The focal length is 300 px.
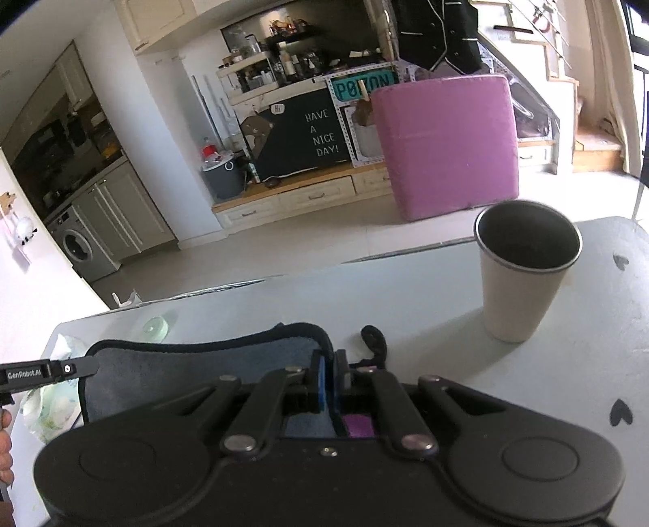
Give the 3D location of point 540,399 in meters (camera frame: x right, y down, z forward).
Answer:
(0.171, 0.097, 0.189)

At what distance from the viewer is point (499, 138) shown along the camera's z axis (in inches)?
51.35

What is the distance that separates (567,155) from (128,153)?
10.155 feet

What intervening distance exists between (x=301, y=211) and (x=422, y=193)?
820mm

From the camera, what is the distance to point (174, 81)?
1571 millimetres

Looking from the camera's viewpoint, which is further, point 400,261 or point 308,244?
point 308,244

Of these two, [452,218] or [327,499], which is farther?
[452,218]

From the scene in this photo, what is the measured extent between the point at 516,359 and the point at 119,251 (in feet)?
9.863

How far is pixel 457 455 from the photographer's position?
49mm

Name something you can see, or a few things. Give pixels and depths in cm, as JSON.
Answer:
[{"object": "towel", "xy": [195, 365], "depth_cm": 18.9}, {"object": "white cup", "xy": [523, 272], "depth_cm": 16.5}]

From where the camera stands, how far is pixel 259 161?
183.8 cm

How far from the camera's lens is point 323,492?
4.3cm

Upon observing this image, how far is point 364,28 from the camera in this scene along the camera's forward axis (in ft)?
4.747

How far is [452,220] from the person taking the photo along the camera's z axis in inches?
61.36

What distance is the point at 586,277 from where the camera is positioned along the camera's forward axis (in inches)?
9.65

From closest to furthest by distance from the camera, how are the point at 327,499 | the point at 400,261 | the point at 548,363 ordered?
1. the point at 327,499
2. the point at 548,363
3. the point at 400,261

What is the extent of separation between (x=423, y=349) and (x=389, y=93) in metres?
1.375

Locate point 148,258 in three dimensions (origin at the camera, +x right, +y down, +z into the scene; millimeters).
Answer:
(-1650, -199, 2368)
